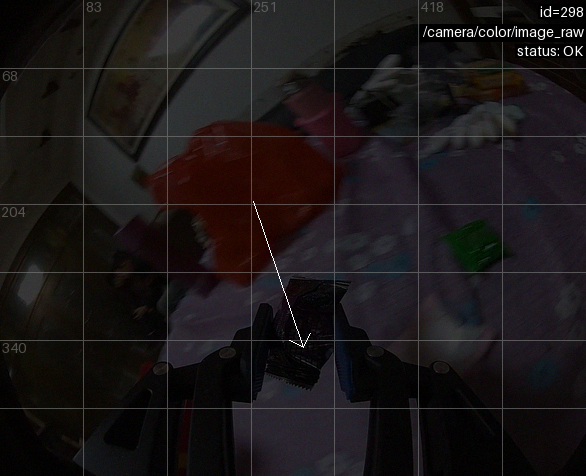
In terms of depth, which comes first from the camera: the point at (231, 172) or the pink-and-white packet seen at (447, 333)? the pink-and-white packet seen at (447, 333)
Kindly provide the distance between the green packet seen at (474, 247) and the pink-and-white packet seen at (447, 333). ~6.7 cm
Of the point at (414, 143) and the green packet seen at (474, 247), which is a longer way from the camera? the point at (414, 143)
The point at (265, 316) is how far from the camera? ~10.3 cm
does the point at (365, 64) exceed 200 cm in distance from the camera no
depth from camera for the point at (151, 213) ~244.7 cm
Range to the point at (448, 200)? ~18.1 cm
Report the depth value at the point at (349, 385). ~6.8 cm
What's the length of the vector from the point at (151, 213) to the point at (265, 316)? ~307.0 cm
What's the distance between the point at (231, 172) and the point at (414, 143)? ~26.4 cm
